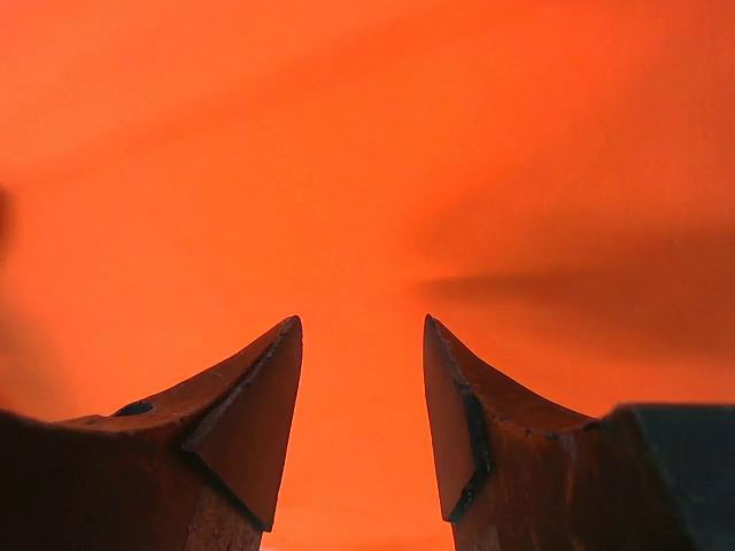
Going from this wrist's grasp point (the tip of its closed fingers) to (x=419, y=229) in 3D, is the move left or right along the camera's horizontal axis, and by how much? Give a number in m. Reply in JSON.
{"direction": "right", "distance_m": 0.023}

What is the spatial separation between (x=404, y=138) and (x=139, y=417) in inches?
5.35

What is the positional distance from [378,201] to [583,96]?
0.271 feet

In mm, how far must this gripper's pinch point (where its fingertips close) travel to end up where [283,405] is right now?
38

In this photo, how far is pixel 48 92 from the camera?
24.2 centimetres

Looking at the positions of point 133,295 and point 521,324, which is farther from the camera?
point 133,295

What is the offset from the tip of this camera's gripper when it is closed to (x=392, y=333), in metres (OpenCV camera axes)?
(0.012, 0.008, 0.052)

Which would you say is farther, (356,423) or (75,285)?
(75,285)

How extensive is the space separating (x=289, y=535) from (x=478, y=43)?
11.03 inches

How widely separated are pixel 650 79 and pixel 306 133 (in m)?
0.125

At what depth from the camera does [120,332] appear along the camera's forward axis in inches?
11.09

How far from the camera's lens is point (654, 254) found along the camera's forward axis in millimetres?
150

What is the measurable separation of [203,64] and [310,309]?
121 millimetres

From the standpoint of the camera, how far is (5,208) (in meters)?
0.292

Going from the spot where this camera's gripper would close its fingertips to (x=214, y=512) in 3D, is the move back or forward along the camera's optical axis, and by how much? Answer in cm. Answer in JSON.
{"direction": "back", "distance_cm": 7.6}

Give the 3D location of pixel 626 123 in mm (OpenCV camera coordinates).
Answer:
(80, -48, 143)

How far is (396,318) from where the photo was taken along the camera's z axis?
0.198 meters

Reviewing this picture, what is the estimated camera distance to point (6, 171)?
27.8 cm

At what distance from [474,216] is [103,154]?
20.1 centimetres

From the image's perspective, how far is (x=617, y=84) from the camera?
14.1 centimetres

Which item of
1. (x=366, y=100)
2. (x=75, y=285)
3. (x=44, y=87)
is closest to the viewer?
(x=366, y=100)

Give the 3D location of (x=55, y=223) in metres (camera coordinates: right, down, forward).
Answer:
(-0.197, -0.031, 0.274)

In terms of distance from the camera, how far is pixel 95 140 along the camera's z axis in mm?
239

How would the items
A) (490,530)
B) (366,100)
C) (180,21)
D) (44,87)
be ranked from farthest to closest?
1. (44,87)
2. (180,21)
3. (366,100)
4. (490,530)

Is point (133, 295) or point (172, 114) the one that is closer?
point (172, 114)

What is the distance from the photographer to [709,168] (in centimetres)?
13.7

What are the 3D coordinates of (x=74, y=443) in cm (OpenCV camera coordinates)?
(-3.0, 1.7, 4.4)
